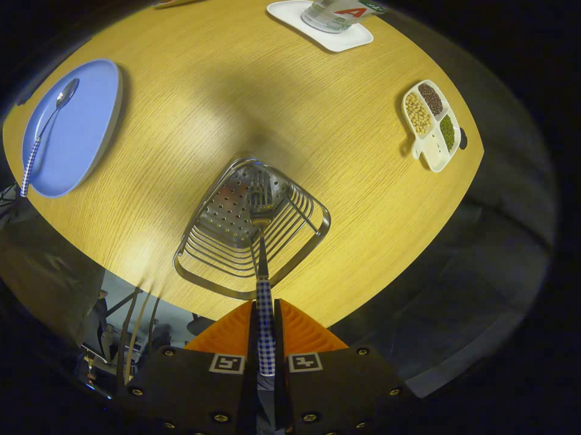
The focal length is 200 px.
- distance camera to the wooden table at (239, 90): 15.7 centimetres
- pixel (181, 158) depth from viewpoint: 17.2 centimetres
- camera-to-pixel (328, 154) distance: 21.5 centimetres
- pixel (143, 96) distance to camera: 12.4 centimetres
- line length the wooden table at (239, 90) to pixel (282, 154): 9.4 centimetres
